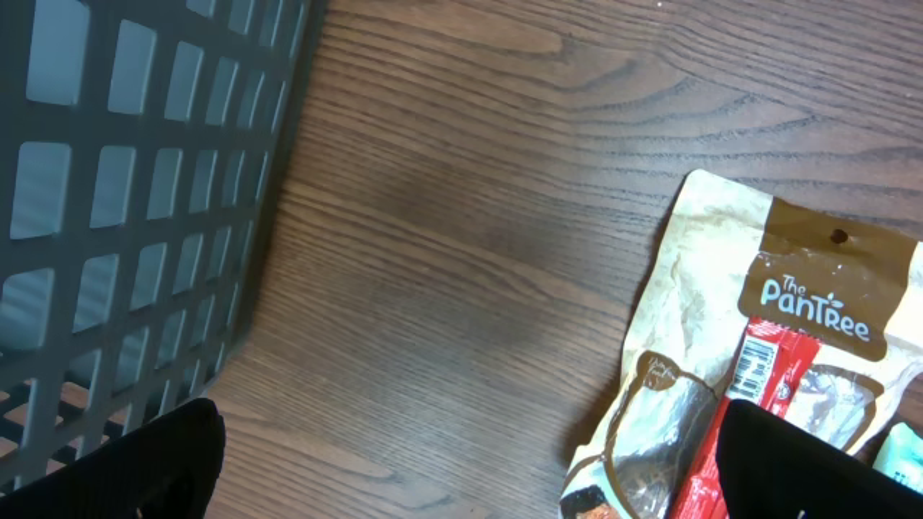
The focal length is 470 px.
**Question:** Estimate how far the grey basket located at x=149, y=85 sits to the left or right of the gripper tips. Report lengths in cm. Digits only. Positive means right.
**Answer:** -9.3

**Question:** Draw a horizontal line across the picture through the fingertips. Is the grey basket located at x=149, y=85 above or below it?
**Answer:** above

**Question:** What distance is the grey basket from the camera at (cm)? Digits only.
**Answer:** 13.8

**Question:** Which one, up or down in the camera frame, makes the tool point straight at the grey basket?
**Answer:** up

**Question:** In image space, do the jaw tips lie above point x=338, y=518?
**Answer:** yes

